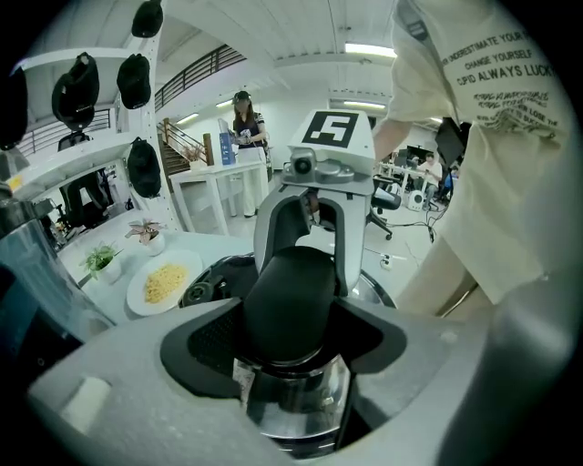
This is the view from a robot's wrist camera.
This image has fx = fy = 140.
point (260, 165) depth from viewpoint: 1.48 meters
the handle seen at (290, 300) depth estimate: 0.09 meters
